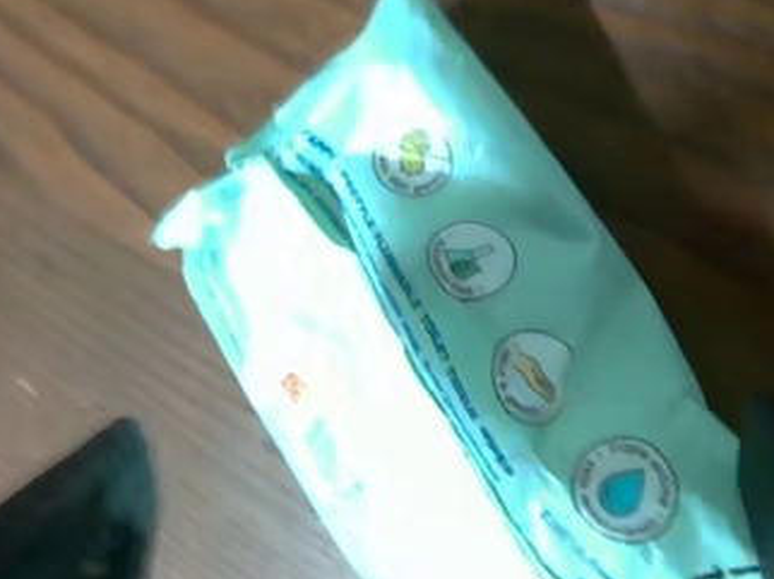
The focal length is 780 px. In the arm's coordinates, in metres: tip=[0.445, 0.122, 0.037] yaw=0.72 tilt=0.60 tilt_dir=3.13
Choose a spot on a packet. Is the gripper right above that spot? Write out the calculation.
Packet: pixel (455, 332)
Going straight down, the gripper lands at: (471, 436)
Error right in the picture: about -0.004 m
Error up in the picture: about 0.013 m
Picture right, in the arm's axes = (cos(yaw), sin(yaw)) = (cos(0.72), sin(0.72)) = (0.752, 0.659)
Picture up, in the arm's axes = (-sin(yaw), cos(yaw)) = (-0.659, 0.752)
Move = error right * picture right + error up * picture up = -0.004 * (0.752, 0.659) + 0.013 * (-0.659, 0.752) = (-0.012, 0.007) m
Target = tip + move = (0.445, 0.122) + (-0.012, 0.007) = (0.433, 0.129) m
Length of the move = sqrt((-0.012)^2 + 0.007^2) = 0.014 m
Lined up (within 0.02 m)? 0.014 < 0.02, so yes
